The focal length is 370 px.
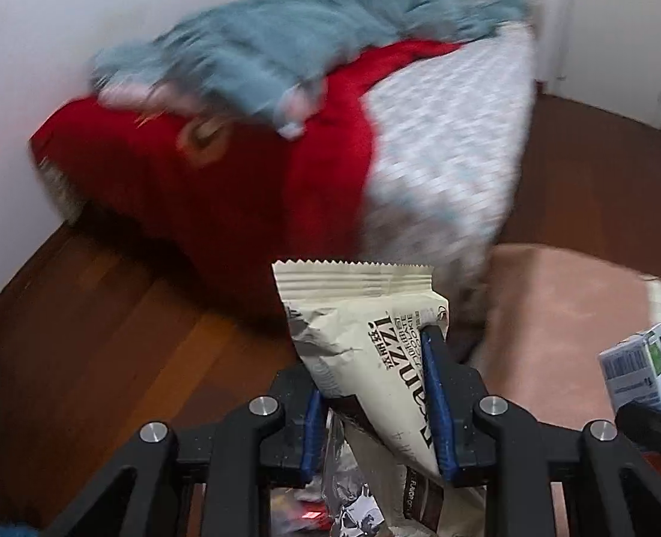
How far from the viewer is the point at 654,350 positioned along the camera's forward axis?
0.437 ft

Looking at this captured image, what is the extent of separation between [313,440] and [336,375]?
0.018 m

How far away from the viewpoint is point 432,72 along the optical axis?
901 millimetres

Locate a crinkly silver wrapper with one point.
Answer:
(349, 511)

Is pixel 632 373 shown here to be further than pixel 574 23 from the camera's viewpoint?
No

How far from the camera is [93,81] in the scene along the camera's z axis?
1.093 metres

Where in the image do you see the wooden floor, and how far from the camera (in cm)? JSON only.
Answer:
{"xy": [91, 343], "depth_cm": 95.2}

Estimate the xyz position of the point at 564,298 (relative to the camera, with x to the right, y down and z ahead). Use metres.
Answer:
(0.313, 0.046, 0.427)

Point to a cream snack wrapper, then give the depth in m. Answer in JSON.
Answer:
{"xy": [367, 343], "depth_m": 0.098}

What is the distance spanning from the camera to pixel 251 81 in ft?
1.795

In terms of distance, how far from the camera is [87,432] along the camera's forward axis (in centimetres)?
76.3

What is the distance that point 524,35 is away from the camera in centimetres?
131.2

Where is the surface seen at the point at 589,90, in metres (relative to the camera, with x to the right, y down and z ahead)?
(1.637, -1.132, 1.737)

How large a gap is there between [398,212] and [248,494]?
1.711 ft

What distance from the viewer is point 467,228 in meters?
0.515

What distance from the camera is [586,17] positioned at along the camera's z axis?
1410mm

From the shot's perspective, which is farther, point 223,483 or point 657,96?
point 657,96

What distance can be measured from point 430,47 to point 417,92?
0.402 meters

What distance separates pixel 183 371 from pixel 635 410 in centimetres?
94.3

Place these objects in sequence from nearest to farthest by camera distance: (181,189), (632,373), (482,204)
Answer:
(632,373) < (482,204) < (181,189)
